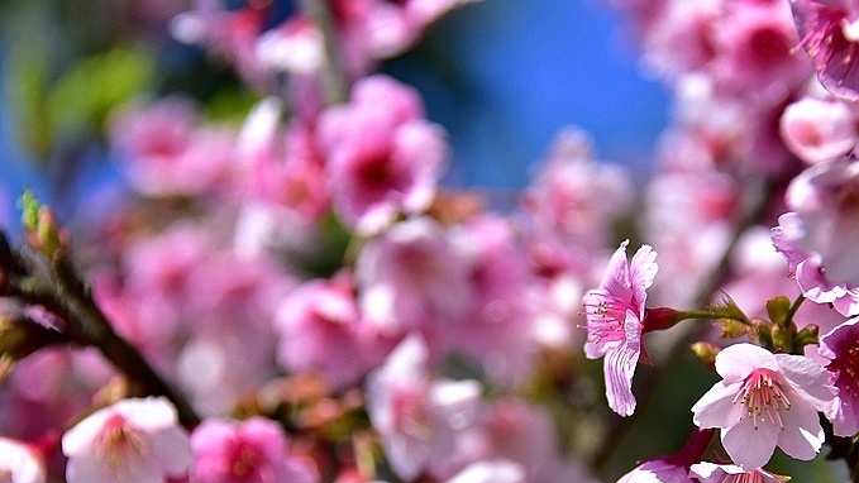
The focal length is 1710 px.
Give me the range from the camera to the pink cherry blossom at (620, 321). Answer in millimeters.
299

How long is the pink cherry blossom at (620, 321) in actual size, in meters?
0.029

